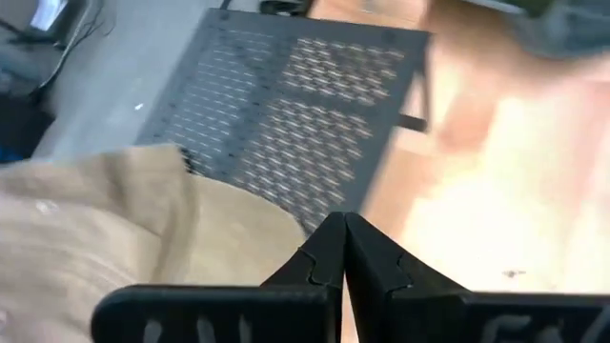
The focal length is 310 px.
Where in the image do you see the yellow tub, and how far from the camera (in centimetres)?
not in the image
Find a rack. Give the pixel, then the depth in centimetres.
<305, 105>, 23.0 cm
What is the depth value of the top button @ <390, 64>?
no top button in view
Where along the depth axis is the surface at <71, 117>, counting from the camera?
206.2 cm
quick q: the surface at <522, 284> farther from cam than the surface at <384, 118>? Reply YES or NO.
YES
